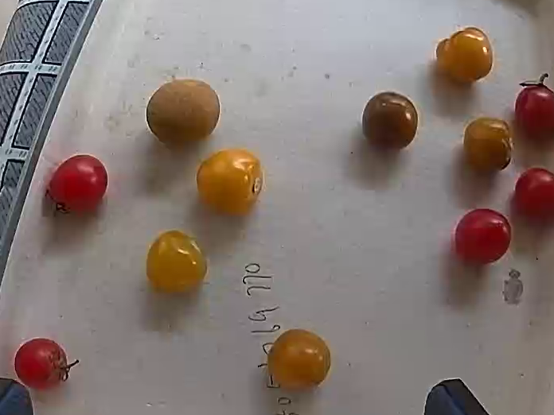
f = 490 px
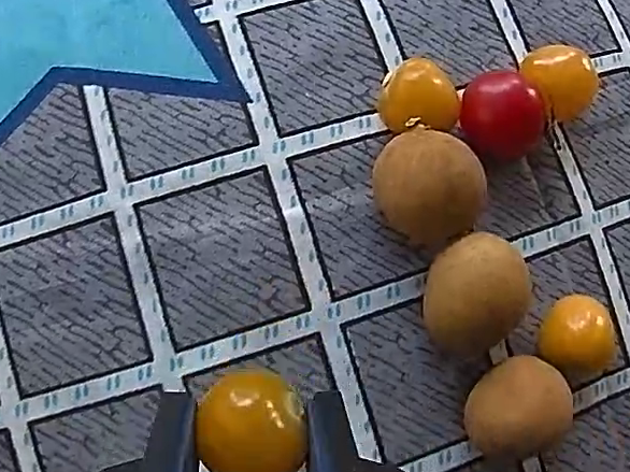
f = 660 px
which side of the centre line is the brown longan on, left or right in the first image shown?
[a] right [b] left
b

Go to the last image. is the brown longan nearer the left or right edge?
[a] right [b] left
a

